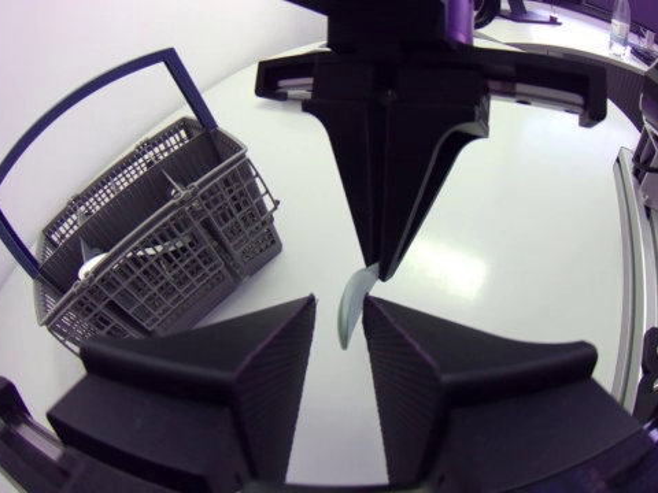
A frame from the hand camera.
more distant of the point at <583, 237> / the point at <332, 173> ... The point at <332, 173>
the point at <409, 240> depth from viewpoint ... 12.6 centimeters
depth separation the point at <435, 133> to the point at <140, 119> ... 49.9 centimeters
viewer distance to the point at <122, 314> ... 20.3 centimeters
